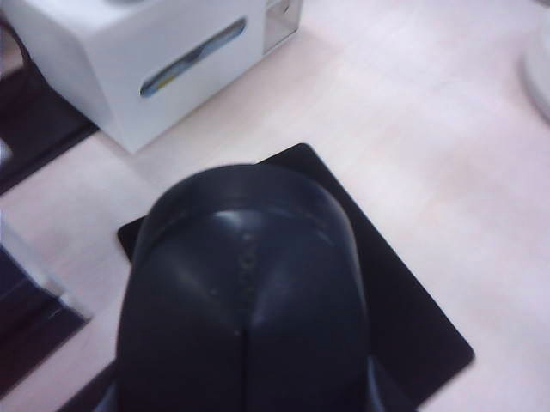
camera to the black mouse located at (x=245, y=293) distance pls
3.1 inches from the camera.
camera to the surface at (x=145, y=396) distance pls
3.4 inches from the camera.
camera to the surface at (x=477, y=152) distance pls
14.3 inches from the camera.
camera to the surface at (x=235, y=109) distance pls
14.3 inches from the camera.
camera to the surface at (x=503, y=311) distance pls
11.6 inches from the camera.
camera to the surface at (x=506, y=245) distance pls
12.6 inches from the camera.
